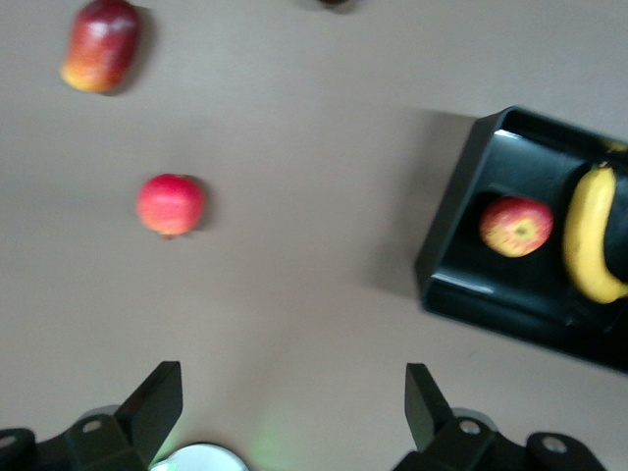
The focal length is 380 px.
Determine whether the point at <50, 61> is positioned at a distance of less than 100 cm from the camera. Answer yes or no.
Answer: yes
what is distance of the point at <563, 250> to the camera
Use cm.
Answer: ~51.1 cm
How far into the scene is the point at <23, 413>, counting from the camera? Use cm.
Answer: ~66.6 cm
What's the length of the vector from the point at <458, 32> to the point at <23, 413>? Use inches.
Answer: ~35.7 in
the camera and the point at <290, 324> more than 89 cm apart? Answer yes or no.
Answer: no
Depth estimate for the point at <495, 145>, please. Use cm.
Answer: ~48.1 cm
